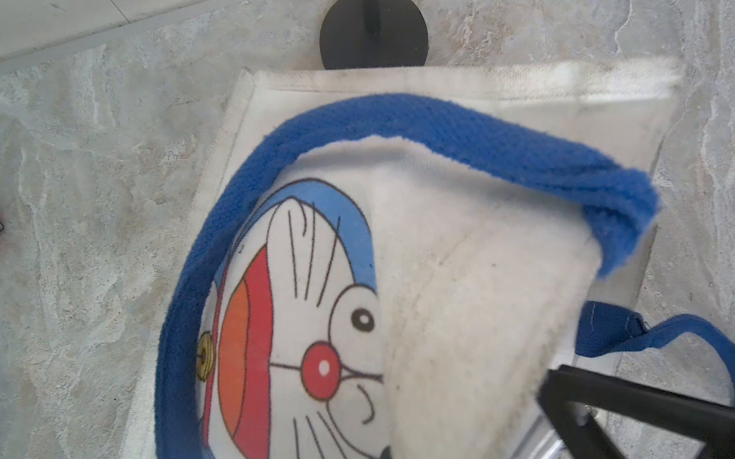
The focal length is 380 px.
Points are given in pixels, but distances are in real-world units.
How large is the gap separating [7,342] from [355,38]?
41.6cm

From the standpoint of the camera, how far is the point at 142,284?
0.368 m

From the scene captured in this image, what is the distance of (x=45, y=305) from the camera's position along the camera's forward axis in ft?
1.228

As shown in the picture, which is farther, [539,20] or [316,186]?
[539,20]

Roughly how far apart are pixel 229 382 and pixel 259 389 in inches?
0.53

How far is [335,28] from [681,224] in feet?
1.243

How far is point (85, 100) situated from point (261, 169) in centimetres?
37.3

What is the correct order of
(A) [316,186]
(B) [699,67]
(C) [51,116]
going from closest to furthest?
(A) [316,186] < (B) [699,67] < (C) [51,116]

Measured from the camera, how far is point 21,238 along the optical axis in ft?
1.286

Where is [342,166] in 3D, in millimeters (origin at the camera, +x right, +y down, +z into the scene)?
(-9, -22, 145)

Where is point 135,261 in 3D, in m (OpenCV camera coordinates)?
(-0.213, 0.029, 0.375)

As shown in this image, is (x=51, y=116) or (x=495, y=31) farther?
(x=51, y=116)

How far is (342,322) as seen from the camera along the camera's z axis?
0.127 meters

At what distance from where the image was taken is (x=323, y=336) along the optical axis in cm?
12.9

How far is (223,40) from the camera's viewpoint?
1.374 feet

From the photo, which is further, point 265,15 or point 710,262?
point 265,15

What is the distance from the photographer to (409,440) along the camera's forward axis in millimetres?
86

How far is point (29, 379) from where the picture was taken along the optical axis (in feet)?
1.183

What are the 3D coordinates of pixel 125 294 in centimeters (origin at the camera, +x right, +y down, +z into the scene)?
(-21.9, 5.7, 36.8)

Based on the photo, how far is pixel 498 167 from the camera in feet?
0.350

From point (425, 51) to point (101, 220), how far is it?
34.9 centimetres

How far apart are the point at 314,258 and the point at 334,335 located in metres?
0.026

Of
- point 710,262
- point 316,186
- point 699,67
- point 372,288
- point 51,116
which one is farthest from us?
point 51,116
